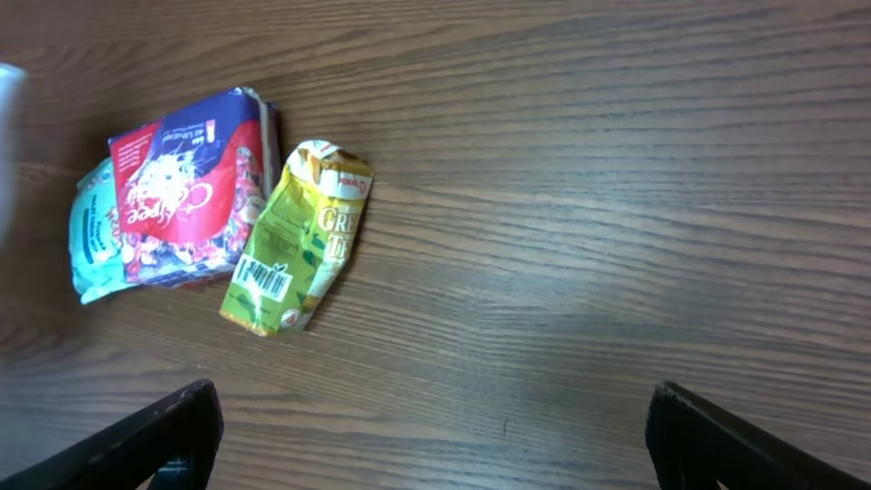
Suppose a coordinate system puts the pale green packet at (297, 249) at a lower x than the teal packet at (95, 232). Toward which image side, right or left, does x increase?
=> left
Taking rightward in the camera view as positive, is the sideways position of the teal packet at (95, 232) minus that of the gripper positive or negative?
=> negative
